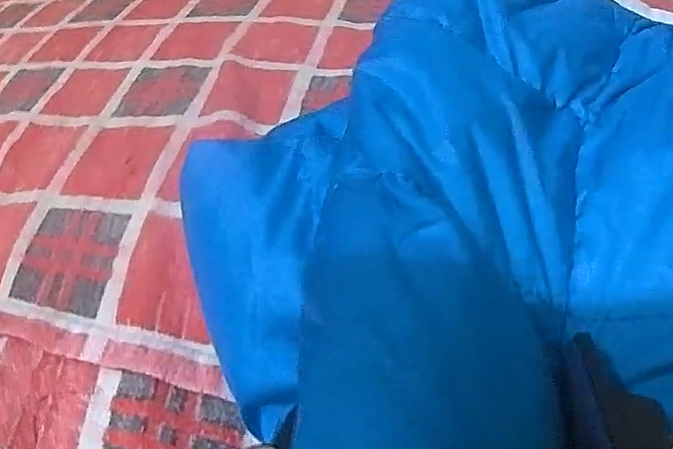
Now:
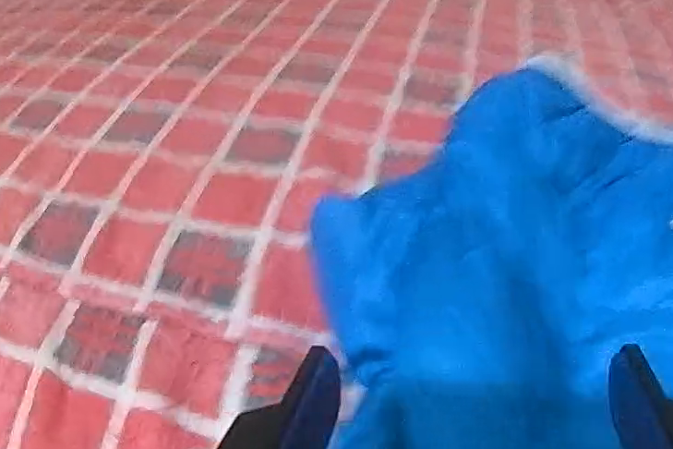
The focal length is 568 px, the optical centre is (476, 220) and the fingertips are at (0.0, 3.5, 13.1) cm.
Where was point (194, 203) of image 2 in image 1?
[68, 175]
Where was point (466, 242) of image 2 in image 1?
[397, 201]
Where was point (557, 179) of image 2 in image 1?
[533, 102]
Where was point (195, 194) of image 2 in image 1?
[71, 163]
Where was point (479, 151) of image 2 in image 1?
[408, 63]
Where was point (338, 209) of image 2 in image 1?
[214, 160]
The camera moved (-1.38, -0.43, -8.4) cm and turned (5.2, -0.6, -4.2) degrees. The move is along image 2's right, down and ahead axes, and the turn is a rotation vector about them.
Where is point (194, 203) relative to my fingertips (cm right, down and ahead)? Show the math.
Same point in image 1: (68, 175)
Lens distortion: too large to triangulate
Estimated depth ≈ 27.1 cm
Right of the camera ≈ -14.8 cm
Down from the camera ≈ -0.9 cm
From the fingertips = (right, down, depth) − fingertips = (-14.8, -0.9, 27.1) − (0.0, 3.5, 13.1) = (-14.8, -4.4, 14.0) cm
Would the fingertips close on that exact spot? no
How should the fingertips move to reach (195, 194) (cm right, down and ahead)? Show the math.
Same point in image 1: (71, 163)
Lens distortion: too large to triangulate
Estimated depth ≈ 27.6 cm
Right of the camera ≈ -15.0 cm
Down from the camera ≈ -1.4 cm
From the fingertips = (right, down, depth) − fingertips = (-15.0, -1.4, 27.6) − (0.0, 3.5, 13.1) = (-15.0, -4.9, 14.5) cm
Would the fingertips close on that exact spot? no
